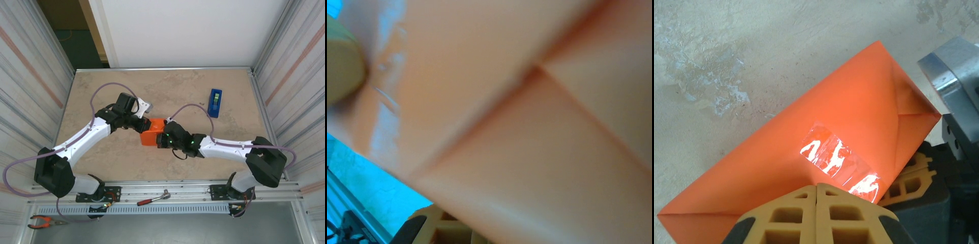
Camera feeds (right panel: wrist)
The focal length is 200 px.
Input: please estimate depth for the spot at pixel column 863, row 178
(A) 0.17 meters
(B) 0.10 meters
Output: B
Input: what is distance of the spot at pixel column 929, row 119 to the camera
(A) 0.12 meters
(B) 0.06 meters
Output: A
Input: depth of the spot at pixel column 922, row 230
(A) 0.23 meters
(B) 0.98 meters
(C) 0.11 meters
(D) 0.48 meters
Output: C
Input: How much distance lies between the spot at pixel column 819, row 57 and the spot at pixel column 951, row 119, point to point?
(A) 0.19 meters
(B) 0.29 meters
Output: A
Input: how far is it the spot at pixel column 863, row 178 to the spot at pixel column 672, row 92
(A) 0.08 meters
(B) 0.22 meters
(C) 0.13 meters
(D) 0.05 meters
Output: B
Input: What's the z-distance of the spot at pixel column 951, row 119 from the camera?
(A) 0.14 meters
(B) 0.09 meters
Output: A
